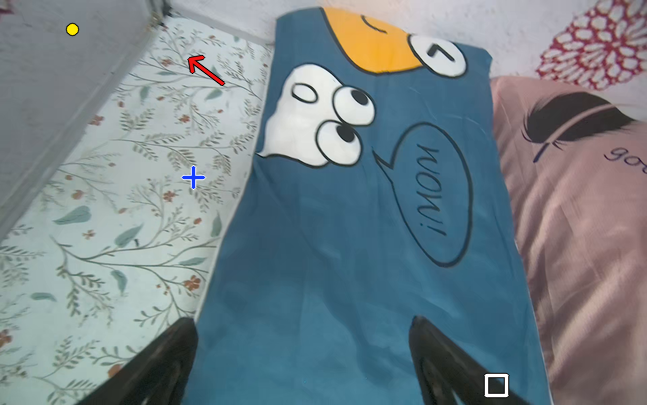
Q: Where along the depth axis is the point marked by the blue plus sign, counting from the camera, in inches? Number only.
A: 11.3
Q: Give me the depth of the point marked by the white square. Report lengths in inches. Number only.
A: 2.2
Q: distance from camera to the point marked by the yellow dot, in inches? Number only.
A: 11.7
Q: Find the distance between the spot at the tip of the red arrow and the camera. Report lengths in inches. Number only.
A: 14.5
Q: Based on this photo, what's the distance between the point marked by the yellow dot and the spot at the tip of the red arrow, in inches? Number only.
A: 5.4
